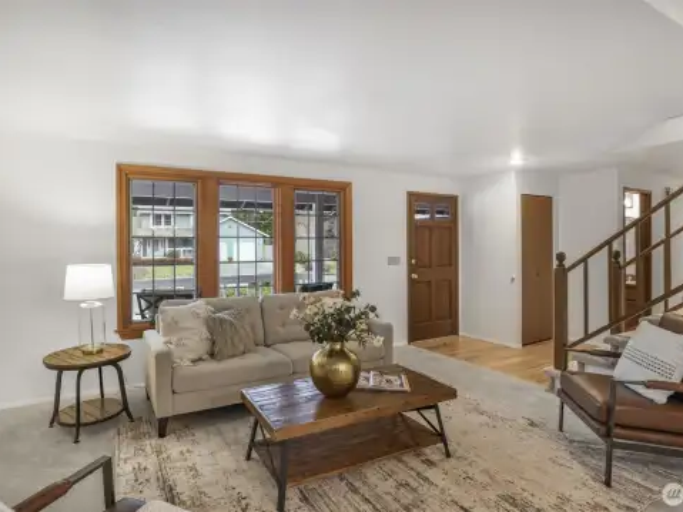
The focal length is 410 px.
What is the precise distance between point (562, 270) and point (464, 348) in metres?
1.89

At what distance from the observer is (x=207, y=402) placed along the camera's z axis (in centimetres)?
300

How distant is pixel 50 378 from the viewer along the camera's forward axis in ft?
11.5

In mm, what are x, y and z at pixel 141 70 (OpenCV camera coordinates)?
(-1140, -1056, 2288)

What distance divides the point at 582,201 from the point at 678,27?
161 inches

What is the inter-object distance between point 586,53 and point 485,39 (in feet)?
2.04

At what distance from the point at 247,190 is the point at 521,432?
342cm

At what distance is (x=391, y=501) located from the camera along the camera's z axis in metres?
2.17

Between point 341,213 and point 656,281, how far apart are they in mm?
4450

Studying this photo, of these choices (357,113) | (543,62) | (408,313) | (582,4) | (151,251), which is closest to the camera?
(582,4)

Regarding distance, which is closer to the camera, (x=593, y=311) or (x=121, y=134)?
(x=121, y=134)

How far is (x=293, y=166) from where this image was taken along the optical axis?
4763 millimetres

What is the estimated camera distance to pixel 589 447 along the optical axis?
2.81 metres

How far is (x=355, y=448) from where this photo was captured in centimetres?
247

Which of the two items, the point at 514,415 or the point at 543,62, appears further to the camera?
the point at 514,415

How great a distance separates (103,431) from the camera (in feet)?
9.57

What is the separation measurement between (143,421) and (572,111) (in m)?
4.04

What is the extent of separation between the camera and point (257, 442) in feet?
8.59

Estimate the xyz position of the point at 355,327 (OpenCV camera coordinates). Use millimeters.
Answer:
(81, 440, 2561)

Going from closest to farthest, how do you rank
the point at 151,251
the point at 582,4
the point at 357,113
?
the point at 582,4, the point at 357,113, the point at 151,251

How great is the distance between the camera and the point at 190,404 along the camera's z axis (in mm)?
2923

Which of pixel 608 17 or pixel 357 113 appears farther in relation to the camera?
pixel 357 113

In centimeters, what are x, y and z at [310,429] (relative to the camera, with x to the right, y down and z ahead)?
(-17, 89, 211)
